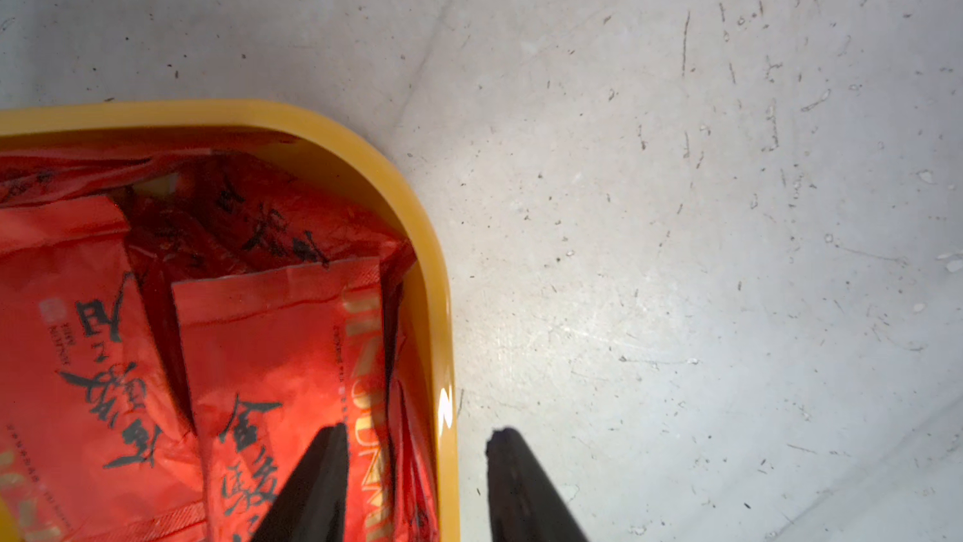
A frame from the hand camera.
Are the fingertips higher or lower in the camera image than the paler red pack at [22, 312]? In the camera image, the fingertips appear lower than the paler red pack at [22, 312].
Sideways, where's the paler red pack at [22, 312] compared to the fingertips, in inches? 3.9in to the left to line up with the paler red pack at [22, 312].
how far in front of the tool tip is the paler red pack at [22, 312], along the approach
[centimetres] Approximately 2.2cm.
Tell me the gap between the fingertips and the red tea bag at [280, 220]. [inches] The gap is 3.2in.
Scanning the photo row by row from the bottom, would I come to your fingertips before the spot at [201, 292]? Yes.
